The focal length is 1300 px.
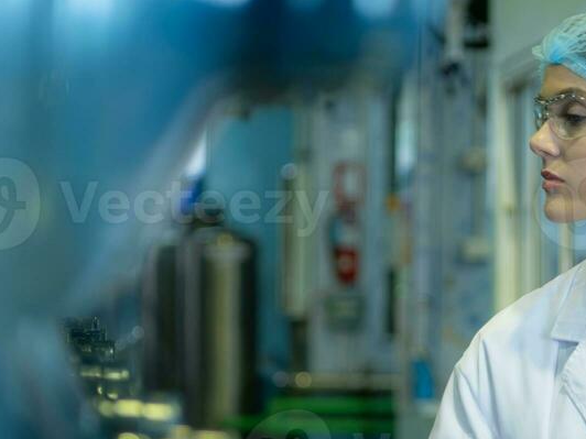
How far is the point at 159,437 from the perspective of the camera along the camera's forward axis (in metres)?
3.93

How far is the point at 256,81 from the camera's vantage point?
6075mm

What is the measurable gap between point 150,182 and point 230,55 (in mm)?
2574

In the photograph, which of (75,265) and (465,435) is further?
(75,265)

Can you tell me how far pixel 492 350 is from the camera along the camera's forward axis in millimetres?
1369

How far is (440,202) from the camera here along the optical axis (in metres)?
5.18

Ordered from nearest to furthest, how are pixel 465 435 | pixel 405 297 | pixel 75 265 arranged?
1. pixel 465 435
2. pixel 75 265
3. pixel 405 297

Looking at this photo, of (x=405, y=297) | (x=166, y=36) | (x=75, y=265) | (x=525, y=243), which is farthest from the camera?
(x=405, y=297)

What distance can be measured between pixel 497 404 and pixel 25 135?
548 mm

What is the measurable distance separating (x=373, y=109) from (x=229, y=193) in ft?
3.19

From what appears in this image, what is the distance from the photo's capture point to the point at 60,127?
1771mm

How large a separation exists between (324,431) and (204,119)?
3.03m

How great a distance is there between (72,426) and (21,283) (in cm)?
30

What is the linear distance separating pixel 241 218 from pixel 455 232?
101 inches

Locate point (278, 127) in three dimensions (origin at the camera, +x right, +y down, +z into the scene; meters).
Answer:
(-0.08, -0.51, 7.15)

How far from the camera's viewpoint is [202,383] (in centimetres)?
727

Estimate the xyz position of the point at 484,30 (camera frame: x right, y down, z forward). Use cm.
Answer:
(70, -70, 476)

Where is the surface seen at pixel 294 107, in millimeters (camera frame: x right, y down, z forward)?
(12, -608, 7063)

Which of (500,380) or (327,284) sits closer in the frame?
(500,380)

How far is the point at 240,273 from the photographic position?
24.3 feet

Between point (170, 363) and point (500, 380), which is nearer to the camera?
point (500, 380)

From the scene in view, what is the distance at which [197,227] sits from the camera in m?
7.17

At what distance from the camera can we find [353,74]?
643 cm
